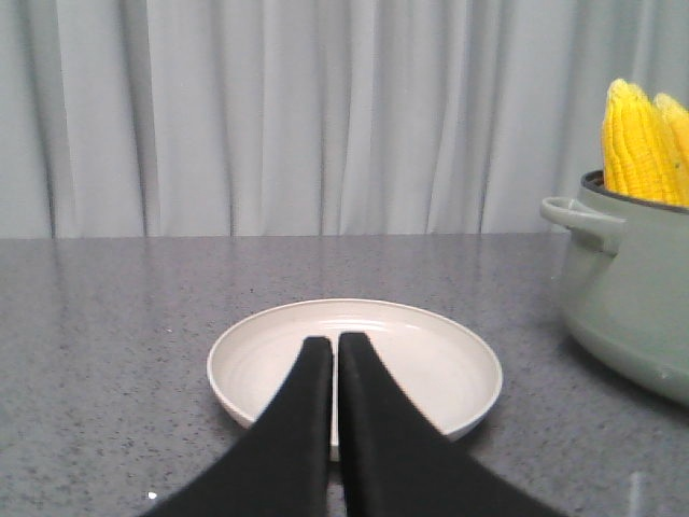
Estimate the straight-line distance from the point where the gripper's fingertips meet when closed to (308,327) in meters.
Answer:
0.321

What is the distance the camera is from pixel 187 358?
420 millimetres

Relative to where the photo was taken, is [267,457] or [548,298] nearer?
[267,457]

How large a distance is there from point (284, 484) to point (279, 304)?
466mm

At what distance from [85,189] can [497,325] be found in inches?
22.06

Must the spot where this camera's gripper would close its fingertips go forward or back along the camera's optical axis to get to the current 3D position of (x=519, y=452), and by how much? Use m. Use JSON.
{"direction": "forward", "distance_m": 0.195}

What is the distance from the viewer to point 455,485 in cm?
6.6

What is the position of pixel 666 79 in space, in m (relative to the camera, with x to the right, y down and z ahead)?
(0.484, -0.228, 0.785)

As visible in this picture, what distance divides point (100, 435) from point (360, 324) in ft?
0.682

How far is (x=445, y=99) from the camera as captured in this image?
2.451ft

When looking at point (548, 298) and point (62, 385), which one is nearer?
point (62, 385)

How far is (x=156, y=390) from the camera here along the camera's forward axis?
1.230 feet

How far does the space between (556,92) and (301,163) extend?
1.199 feet

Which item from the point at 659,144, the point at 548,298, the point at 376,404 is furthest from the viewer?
the point at 548,298

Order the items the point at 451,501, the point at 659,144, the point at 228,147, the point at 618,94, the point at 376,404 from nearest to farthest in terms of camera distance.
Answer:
1. the point at 451,501
2. the point at 376,404
3. the point at 659,144
4. the point at 618,94
5. the point at 228,147

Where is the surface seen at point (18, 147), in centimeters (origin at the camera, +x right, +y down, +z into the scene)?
(-41.3, -11.8, 71.5)

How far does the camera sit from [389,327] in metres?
0.442

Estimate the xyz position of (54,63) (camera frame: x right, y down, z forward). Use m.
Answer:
(-0.362, -0.227, 0.708)

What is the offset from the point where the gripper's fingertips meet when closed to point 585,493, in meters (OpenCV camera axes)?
(0.132, 0.104, 0.164)

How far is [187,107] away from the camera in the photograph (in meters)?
0.716

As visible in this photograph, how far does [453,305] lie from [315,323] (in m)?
0.160

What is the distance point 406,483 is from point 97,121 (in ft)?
2.425

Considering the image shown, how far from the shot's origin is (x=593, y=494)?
28.5 centimetres

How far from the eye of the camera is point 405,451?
0.074 meters

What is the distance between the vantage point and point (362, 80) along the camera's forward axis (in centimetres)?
71.7

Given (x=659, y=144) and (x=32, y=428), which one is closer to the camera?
(x=32, y=428)

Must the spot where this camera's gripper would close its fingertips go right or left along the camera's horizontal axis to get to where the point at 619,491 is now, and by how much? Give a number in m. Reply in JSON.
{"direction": "right", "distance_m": 0.151}
